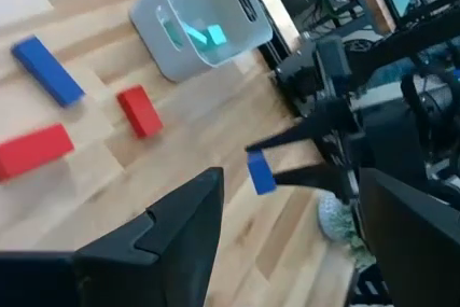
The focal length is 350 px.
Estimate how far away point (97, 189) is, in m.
0.373
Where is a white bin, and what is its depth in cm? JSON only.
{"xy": [197, 1], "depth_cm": 56.9}
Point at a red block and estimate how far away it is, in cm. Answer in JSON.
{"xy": [23, 153], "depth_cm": 30.5}
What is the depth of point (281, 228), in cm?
58.3
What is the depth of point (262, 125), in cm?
62.4
